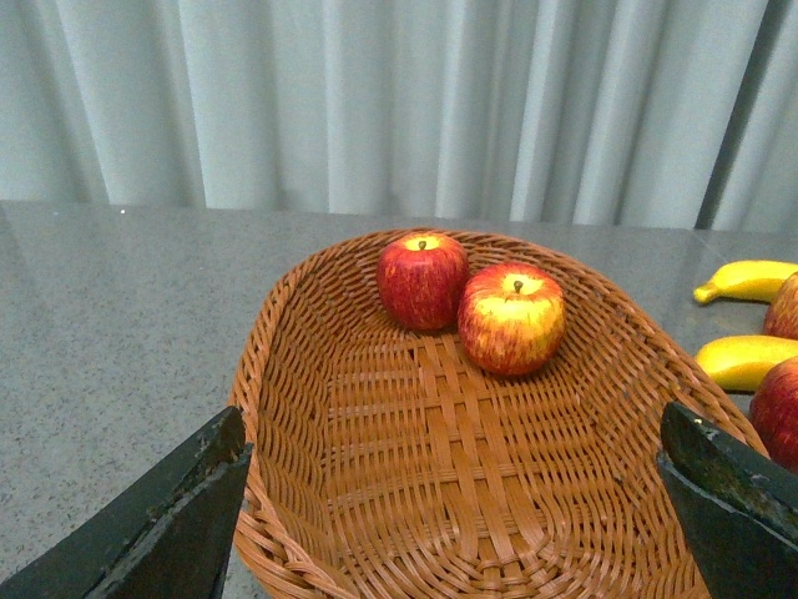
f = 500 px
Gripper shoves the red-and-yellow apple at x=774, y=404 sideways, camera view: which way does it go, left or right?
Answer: right
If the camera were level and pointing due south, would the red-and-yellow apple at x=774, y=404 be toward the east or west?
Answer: west
